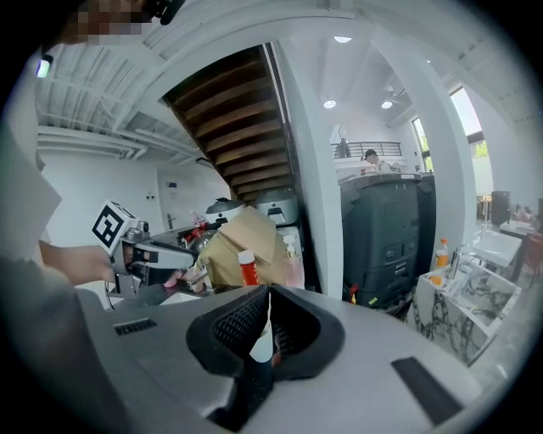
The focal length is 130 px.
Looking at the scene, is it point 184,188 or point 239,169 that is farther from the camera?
point 184,188

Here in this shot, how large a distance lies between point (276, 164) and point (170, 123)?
1.830m

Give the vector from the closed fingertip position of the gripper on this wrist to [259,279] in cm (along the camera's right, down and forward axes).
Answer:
(-5.2, 22.6, 45.7)

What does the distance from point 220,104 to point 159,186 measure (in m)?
2.016

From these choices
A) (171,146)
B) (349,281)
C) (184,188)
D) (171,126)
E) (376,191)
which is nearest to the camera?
(376,191)

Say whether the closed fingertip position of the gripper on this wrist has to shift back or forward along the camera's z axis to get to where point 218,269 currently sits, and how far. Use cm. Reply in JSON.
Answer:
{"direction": "forward", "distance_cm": 49.9}

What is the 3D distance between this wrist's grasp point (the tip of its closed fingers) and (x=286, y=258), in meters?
0.347

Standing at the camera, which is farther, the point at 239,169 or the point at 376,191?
the point at 239,169

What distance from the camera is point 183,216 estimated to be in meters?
2.642

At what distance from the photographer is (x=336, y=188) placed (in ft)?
2.074

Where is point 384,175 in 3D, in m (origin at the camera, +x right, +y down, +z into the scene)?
(0.649, -0.252, 0.572)

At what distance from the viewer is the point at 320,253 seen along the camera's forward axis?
0.999 m

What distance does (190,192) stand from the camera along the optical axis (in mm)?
2902

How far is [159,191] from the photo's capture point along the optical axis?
6.812 ft

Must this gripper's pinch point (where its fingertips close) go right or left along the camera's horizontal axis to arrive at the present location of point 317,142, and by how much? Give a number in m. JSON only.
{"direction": "right", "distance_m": 0.259}

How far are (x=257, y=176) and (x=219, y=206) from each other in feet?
3.450

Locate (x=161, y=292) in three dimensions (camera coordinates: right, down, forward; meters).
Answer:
(-0.647, 0.430, 0.548)

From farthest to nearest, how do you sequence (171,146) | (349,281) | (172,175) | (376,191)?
(172,175)
(171,146)
(349,281)
(376,191)

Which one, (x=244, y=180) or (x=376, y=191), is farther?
(x=244, y=180)

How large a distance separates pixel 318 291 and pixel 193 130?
254.3 centimetres

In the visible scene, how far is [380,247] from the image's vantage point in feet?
2.144

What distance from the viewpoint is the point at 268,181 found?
8.135ft

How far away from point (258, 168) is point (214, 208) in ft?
3.546

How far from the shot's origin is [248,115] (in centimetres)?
132.5

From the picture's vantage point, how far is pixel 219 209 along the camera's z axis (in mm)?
1554

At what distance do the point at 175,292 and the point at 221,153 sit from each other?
2.023 m

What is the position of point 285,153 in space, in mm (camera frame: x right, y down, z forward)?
(218, -1066, 1897)
